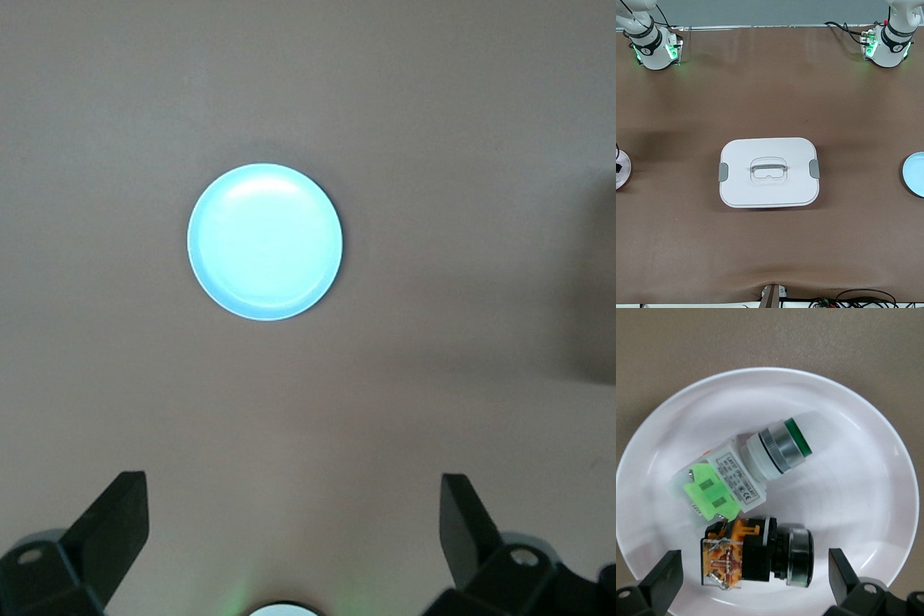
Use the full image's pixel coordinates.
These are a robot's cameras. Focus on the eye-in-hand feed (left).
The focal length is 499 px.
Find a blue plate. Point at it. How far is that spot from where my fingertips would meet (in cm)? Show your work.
Where the fingertips would meet: at (293, 501), depth ≈ 16.4 cm
Blue plate: at (266, 239), depth ≈ 59.9 cm
Forward = object depth − fingertip depth = 59.9 − 16.4 = 43.5 cm
Right of the fingertips ≈ -6.0 cm
Down from the fingertips ≈ -15.1 cm
Total distance = √(forward² + right² + down²) = √(43.5² + (-6.0)² + (-15.1)²) = 46.4 cm
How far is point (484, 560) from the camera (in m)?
0.11
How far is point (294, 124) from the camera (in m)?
0.57
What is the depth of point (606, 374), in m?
0.62
